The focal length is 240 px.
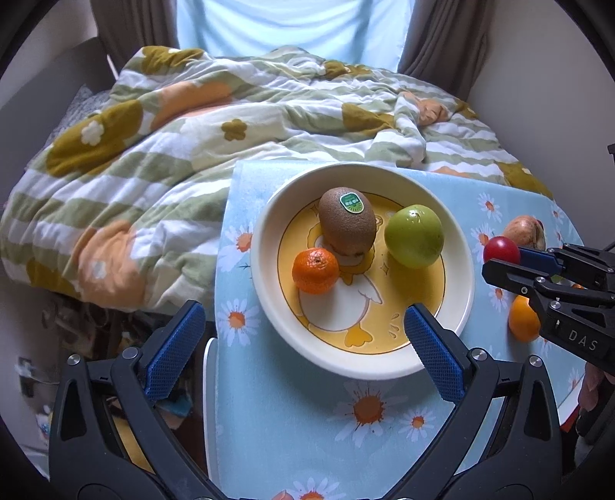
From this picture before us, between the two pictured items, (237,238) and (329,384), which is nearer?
(329,384)

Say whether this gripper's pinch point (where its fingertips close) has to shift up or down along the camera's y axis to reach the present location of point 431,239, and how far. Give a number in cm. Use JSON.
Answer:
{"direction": "up", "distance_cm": 3.2}

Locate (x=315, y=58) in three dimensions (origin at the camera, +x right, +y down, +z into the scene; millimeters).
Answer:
(44, -819, 874)

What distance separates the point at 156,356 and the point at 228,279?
0.132 m

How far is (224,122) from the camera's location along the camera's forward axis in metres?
0.532

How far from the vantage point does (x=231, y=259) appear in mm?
206

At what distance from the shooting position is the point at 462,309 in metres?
0.163

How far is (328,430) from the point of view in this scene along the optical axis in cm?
13.7

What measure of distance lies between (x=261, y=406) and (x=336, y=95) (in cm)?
89.2

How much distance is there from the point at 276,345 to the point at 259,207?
0.136m

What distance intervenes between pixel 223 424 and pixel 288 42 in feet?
4.941

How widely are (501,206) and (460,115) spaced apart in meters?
0.806

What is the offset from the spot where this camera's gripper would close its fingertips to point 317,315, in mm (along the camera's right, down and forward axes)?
(9, 29, 50)

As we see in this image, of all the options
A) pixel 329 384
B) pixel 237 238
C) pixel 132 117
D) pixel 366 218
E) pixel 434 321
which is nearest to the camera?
pixel 434 321

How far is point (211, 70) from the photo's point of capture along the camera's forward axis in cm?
55.8

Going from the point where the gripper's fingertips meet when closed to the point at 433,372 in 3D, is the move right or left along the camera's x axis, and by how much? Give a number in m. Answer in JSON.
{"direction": "right", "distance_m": 0.052}

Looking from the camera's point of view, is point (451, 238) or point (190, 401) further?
point (190, 401)

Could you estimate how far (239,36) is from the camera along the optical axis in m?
0.936

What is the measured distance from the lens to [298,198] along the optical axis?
221 mm

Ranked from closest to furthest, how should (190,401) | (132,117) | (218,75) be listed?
(132,117) → (190,401) → (218,75)

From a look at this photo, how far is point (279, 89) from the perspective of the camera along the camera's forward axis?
2.203 feet

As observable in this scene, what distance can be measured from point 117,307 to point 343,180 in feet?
1.744

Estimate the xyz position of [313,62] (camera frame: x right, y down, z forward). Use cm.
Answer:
(3.1, -74.5, 82.6)

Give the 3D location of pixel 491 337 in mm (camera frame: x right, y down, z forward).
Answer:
(199, 110, 179)

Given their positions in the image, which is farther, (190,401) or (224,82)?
(224,82)

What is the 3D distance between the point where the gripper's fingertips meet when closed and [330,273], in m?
0.046

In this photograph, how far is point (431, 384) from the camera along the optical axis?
0.158m
